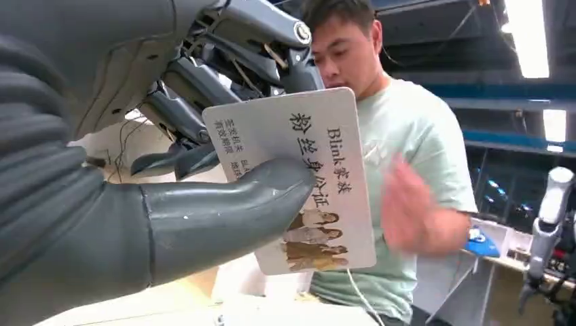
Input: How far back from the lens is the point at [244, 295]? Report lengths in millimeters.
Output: 424 mm
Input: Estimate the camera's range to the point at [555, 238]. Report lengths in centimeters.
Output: 141.0 cm
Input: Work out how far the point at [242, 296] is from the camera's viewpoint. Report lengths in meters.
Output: 0.407 m
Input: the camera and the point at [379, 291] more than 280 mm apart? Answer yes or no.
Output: yes
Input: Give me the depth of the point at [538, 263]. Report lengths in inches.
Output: 57.4 in
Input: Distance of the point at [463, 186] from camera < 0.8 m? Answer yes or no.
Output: yes
